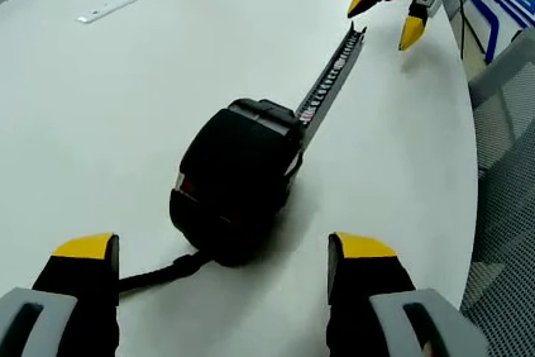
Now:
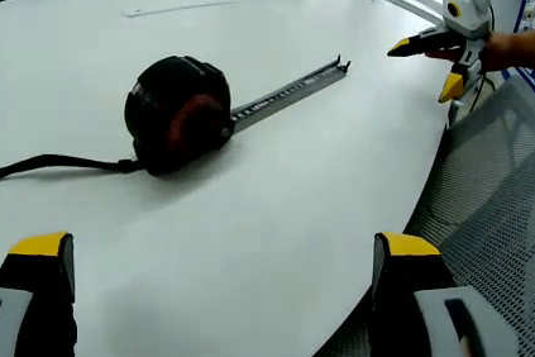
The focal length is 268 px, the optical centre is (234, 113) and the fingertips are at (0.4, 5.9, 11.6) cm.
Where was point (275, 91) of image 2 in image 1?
[311, 90]
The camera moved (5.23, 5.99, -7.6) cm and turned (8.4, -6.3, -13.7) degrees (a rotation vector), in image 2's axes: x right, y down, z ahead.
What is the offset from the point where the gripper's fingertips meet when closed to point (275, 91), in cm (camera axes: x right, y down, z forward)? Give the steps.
Same point in image 1: (311, 90)
Lens distortion: small
Corrected for the turn = (311, 90) rotated by (-8.4, 6.3, 13.7) degrees = (343, 152)
Disparity in x = 343 − 275 = 68 px
Pixels from centre = 343 − 234 = 109 px
Depth = (focal length × move right − pixels from centre × move ahead) ÷ disparity = (268 × 5.23 − 109 × (-7.6)) ÷ 68 = (1401.64 − (-828.4)) ÷ 68 = 2230.04 ÷ 68 = 32.8 cm
Right of the camera = (x − centre x) × depth ÷ focal length = (275 − 234) × 32.8 ÷ 268 = 5.0 cm
Down from the camera = (y − centre y) × depth ÷ focal length = (91 − 113) × 32.8 ÷ 268 = -2.7 cm
Offset = (right, down, depth) − fingertips = (5.0, -2.7, 32.8) − (0.4, 5.9, 11.6) = (4.6, -8.6, 21.2) cm
Between the fingers? no
